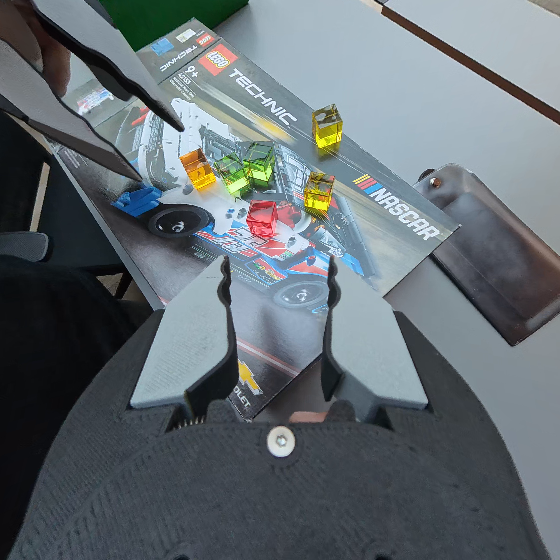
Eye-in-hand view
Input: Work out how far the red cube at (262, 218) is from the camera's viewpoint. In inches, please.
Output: 8.6 in
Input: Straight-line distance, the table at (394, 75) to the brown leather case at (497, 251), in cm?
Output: 30.9 cm
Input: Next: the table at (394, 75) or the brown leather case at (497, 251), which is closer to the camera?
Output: the brown leather case
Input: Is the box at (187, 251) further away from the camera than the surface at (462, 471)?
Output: yes
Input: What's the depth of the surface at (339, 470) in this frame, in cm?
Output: 4.6 cm
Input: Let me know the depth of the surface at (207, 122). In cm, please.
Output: 28.4 cm
